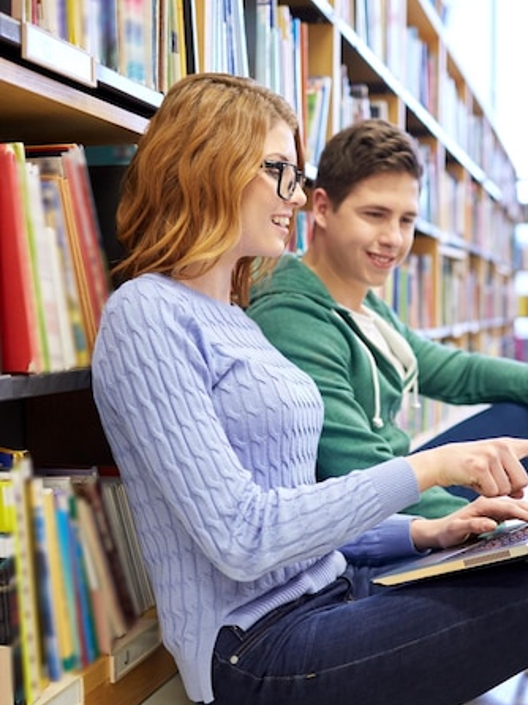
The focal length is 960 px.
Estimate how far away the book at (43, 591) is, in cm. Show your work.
Endpoints: (36, 481), (54, 680)
True size ≈ 22.7 cm
Size in pixels = √((54 − 36)² + (680 − 481)²) = 200 px
Distance = focal length × true size / size in pixels = 960 × 22.7 / 200 = 109.0 cm
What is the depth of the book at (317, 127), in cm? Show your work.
Endpoints: (319, 77), (315, 167)
True size ≈ 19.7 cm
Size in pixels = √((319 − 315)² + (167 − 77)²) = 90 px
Distance = focal length × true size / size in pixels = 960 × 19.7 / 90 = 210.1 cm
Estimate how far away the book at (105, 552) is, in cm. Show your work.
Endpoints: (84, 476), (125, 629)
True size ≈ 20.6 cm
Size in pixels = √((125 − 84)² + (629 − 476)²) = 158 px
Distance = focal length × true size / size in pixels = 960 × 20.6 / 158 = 125.2 cm
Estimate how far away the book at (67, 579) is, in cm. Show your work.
Endpoints: (57, 488), (75, 668)
True size ≈ 21.4 cm
Size in pixels = √((75 − 57)² + (668 − 488)²) = 181 px
Distance = focal length × true size / size in pixels = 960 × 21.4 / 181 = 113.5 cm
